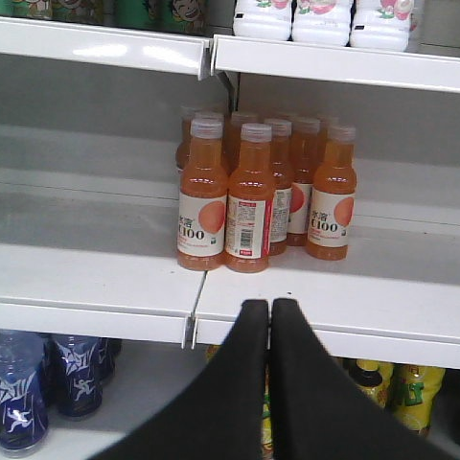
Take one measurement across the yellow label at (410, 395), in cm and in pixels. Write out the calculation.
True span ~ 6.0 cm
Opposite edges: (395, 391), (432, 401)
Apparent span = sqrt((432 - 395)**2 + (401 - 391)**2) = 38 px
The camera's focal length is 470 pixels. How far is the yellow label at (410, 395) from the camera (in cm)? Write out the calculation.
Distance = focal length * true span / apparent span = 470 * 6.0 / 38 = 74.2 cm
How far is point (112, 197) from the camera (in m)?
0.86
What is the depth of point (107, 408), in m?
0.79
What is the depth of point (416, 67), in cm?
43.0
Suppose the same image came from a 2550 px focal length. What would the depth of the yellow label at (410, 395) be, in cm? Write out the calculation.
Distance = focal length * true span / apparent span = 2550 * 6.0 / 38 = 402.6 cm
